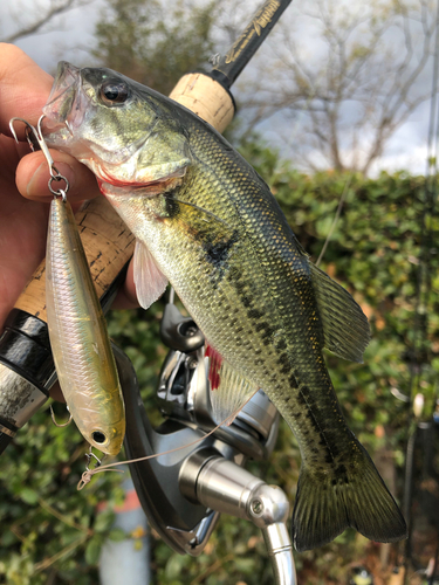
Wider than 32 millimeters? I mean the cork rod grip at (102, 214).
no
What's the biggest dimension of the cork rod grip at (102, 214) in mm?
126 millimeters
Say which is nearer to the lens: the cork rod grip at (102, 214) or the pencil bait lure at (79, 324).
the pencil bait lure
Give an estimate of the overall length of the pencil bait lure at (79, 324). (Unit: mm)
105 millimeters
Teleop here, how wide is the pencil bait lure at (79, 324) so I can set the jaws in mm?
17 millimeters
